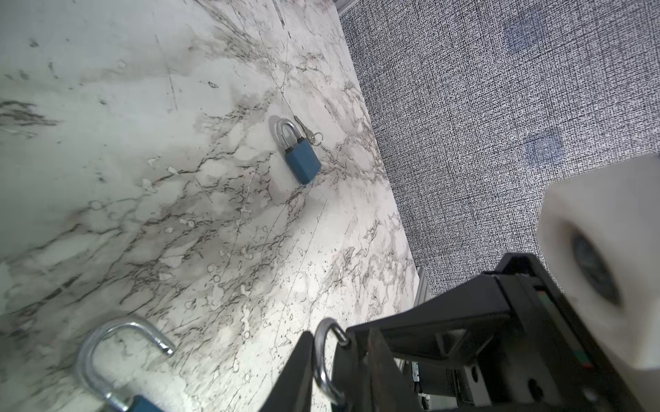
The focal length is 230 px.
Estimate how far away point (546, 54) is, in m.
0.481
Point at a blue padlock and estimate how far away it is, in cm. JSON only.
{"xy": [301, 158], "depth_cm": 26.5}
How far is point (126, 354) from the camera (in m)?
0.118
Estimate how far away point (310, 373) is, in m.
0.067
